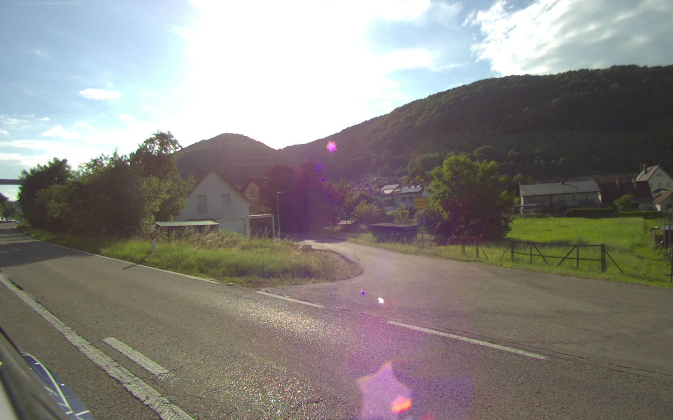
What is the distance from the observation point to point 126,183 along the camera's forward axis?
19.6m

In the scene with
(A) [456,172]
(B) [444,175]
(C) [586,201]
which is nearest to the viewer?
(A) [456,172]

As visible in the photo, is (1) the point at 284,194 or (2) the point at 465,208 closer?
(2) the point at 465,208

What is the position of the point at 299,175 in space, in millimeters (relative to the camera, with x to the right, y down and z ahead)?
(-4440, -4589, 49456)

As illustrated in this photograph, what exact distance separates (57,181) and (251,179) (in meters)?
38.3

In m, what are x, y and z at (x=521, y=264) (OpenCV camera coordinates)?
(6.93, 1.95, 12.73)

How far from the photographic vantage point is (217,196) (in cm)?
4208

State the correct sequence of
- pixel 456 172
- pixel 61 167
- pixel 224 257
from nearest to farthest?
1. pixel 224 257
2. pixel 456 172
3. pixel 61 167

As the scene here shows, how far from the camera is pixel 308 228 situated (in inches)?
1760

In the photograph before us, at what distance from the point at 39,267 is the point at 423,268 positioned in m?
11.2

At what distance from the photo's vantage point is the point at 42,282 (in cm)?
770

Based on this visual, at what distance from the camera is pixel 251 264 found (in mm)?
9396

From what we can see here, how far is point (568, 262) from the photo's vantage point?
14.2m

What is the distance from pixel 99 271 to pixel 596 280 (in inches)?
508

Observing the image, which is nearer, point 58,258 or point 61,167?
point 58,258

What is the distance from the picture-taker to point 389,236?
2823 cm

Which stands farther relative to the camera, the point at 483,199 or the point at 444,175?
the point at 444,175

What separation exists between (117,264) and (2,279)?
261cm

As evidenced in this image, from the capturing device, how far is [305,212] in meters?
46.9

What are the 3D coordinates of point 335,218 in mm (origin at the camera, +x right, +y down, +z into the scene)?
(819, 1737, 66004)

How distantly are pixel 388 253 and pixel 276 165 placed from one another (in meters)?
34.4

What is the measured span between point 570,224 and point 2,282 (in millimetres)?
61085

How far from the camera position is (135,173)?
813 inches
